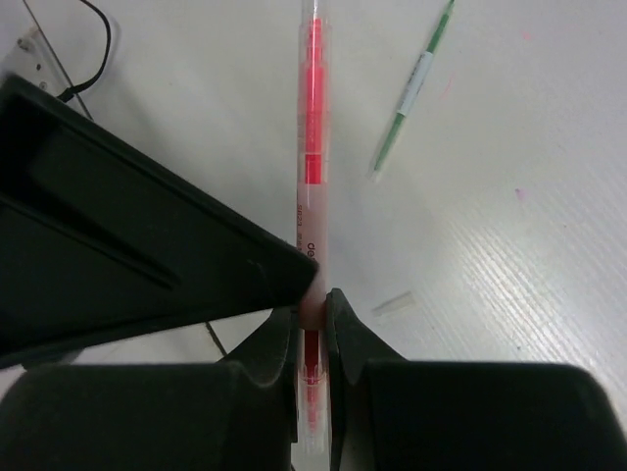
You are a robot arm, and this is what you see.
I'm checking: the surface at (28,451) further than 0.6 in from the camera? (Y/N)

Y

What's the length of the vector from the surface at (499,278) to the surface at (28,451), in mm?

281 mm

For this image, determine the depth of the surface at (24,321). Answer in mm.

100 mm

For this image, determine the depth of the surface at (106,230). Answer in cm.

9.6 cm

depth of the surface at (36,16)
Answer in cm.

40.3 cm

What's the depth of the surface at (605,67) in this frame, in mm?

251 mm

